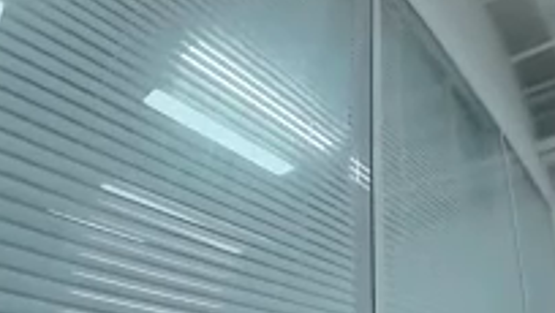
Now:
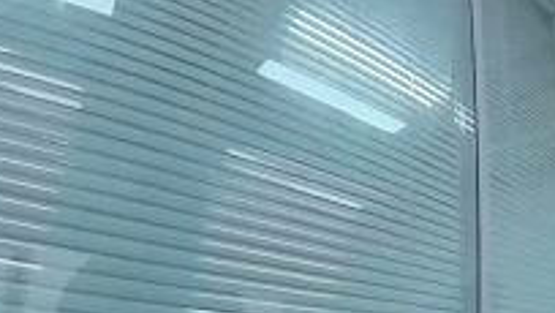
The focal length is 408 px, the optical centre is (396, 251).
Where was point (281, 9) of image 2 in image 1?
[180, 37]
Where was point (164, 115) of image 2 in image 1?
[41, 138]
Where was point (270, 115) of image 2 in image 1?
[154, 149]
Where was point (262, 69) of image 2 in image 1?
[149, 98]
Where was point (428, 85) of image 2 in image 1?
[323, 129]
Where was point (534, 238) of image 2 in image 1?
[422, 285]
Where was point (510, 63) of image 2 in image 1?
[403, 114]
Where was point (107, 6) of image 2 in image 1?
out of view
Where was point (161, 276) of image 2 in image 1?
out of view
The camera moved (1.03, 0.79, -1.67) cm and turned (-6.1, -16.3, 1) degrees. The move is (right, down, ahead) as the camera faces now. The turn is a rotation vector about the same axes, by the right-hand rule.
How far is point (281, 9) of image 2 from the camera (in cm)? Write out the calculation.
Same point in image 1: (180, 37)
Lens distortion: too large to triangulate
Estimated depth ≈ 59.4 cm
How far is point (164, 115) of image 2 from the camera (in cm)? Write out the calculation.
Same point in image 1: (41, 138)
Lens distortion: too large to triangulate
Estimated depth ≈ 46.6 cm
